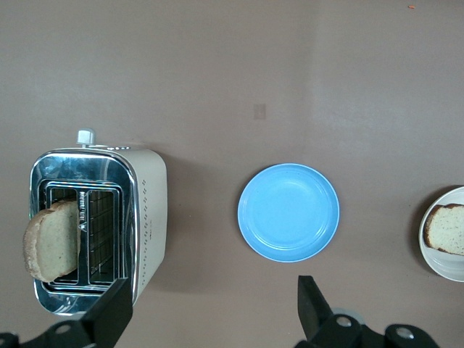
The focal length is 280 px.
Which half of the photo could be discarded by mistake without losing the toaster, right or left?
Right
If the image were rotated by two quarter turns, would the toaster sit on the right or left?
Right
